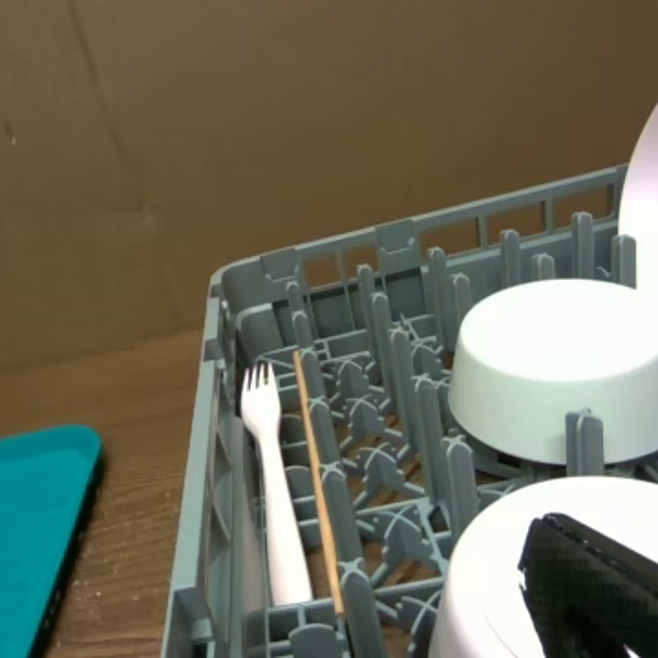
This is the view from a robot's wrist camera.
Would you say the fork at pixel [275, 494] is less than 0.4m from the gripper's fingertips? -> Yes
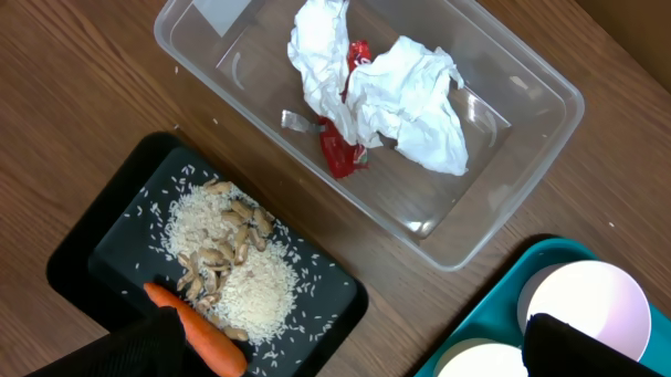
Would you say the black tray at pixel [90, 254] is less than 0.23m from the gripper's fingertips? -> No
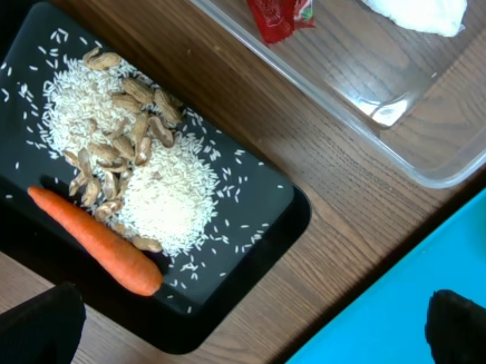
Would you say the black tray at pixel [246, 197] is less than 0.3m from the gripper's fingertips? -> Yes
